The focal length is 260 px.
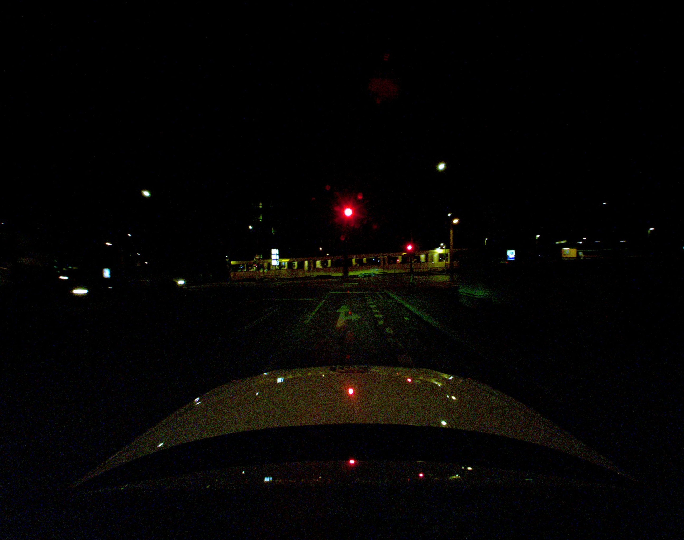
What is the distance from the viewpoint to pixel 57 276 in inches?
448

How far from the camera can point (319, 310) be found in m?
9.11

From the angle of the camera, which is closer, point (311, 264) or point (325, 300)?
point (325, 300)

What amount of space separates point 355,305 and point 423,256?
29088 mm

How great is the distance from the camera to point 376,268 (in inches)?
1486

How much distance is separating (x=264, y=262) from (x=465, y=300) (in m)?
35.5

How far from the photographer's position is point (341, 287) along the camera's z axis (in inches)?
792

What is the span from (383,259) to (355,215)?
18089mm

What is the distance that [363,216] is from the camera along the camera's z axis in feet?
66.9

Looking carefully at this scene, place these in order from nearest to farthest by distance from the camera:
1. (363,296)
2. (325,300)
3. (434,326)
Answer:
(434,326), (325,300), (363,296)

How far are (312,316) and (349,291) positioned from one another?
8355mm

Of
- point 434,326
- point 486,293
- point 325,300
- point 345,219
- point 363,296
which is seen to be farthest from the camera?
point 345,219

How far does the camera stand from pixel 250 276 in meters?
40.2

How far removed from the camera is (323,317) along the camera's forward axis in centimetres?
782

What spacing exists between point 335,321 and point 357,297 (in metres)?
5.65

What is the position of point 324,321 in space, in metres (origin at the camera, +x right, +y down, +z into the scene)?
(-0.63, 1.46, 7.12)

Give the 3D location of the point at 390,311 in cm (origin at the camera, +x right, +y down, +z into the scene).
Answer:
(152, 144, 878)

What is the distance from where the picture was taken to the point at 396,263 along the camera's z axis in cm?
3747

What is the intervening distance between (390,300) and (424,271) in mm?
27263

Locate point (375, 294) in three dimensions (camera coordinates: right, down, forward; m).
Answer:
(1.62, 1.42, 14.25)

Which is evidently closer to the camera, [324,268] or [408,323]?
[408,323]

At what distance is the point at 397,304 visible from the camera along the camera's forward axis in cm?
1032

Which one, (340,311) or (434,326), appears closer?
(434,326)
